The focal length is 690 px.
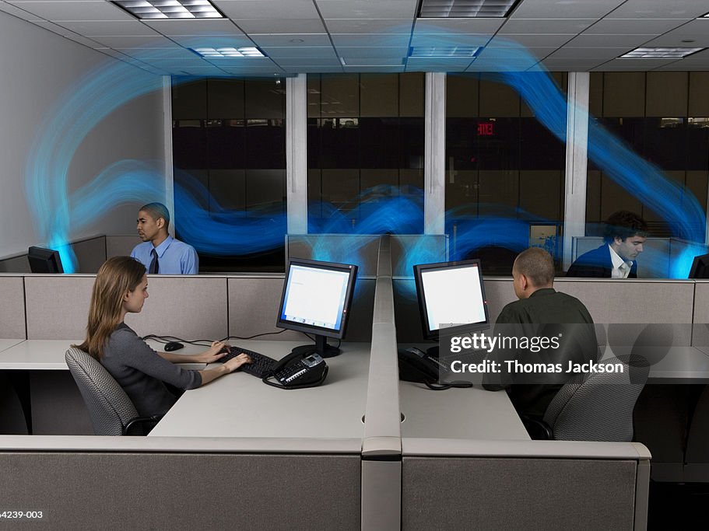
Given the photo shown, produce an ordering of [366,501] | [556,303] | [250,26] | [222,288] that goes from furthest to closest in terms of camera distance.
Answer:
[250,26] → [222,288] → [556,303] → [366,501]

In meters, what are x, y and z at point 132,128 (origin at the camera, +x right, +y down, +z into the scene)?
(-1.90, -1.17, 5.98)

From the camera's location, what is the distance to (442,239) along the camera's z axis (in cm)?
515

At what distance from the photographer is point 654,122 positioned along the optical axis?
21.4 feet

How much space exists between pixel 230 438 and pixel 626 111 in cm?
637

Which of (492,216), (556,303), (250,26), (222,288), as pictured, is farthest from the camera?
(492,216)

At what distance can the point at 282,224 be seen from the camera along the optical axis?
6847 mm

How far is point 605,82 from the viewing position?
6.50m

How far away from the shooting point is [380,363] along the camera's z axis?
4.69 feet

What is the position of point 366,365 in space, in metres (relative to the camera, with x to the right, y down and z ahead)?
(0.05, 0.38, 2.66)

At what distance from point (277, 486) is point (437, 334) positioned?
1763mm

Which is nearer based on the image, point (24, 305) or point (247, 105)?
point (24, 305)

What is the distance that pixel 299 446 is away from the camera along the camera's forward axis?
1023mm

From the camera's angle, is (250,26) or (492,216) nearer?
(250,26)

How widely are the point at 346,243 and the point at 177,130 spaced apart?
2.79m

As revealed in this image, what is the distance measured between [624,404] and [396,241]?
3045 millimetres

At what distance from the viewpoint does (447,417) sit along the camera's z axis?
2.13 metres

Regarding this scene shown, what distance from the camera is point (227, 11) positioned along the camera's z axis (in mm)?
3884

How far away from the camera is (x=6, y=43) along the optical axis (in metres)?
3.94

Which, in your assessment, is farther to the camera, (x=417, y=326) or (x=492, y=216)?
(x=492, y=216)

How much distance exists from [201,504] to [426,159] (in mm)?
5910

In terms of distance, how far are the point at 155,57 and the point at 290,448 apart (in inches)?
201

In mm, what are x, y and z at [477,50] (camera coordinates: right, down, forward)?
(924, -1620, 5210)
